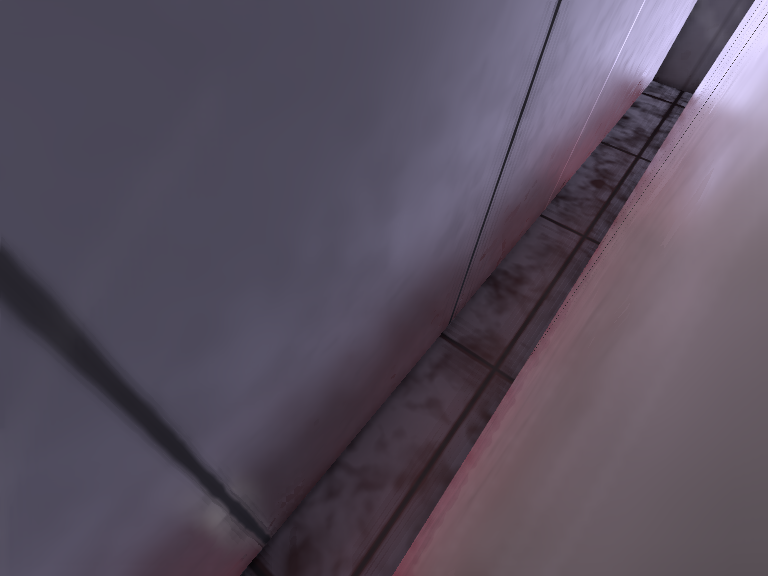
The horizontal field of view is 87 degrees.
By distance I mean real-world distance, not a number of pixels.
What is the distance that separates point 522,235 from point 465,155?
405 millimetres

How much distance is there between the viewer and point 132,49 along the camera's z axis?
7.9cm

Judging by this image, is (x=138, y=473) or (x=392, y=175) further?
(x=392, y=175)

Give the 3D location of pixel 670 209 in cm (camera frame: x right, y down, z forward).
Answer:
(6.5, -1.8, 9.3)

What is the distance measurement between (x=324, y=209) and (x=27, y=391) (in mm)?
105

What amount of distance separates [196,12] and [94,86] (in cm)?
2.6

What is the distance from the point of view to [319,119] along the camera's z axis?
132mm

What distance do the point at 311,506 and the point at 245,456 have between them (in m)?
0.187

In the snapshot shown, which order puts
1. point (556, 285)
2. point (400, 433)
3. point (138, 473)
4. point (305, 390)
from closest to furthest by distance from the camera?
point (138, 473) → point (305, 390) → point (400, 433) → point (556, 285)

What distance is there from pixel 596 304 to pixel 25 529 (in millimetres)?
182

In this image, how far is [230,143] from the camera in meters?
0.109

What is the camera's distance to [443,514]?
0.196 metres

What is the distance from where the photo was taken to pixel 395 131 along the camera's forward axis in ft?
0.568

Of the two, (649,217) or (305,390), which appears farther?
(305,390)

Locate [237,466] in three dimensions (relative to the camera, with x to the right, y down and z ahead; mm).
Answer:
(-79, 97, 221)

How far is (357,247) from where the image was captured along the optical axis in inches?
7.90

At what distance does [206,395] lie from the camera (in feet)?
0.531

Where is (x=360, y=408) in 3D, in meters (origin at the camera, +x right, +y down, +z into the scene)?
(-0.022, 0.110, 0.373)

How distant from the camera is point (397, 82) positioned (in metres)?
0.156

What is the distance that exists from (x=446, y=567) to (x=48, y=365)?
104mm

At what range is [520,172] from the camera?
397mm

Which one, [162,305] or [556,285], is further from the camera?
[556,285]

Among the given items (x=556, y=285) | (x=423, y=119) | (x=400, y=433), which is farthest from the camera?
(x=556, y=285)
